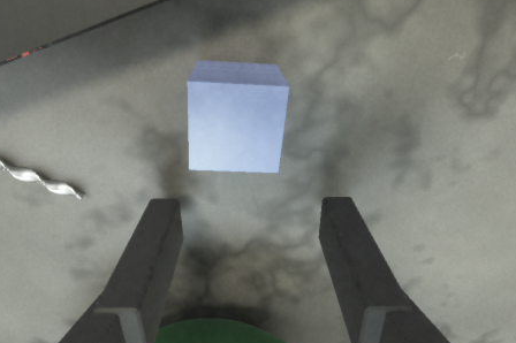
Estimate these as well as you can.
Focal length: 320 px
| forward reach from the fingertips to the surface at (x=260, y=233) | 1.2 cm |
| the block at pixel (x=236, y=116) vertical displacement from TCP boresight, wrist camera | up 3.7 cm |
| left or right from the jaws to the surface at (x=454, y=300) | right |
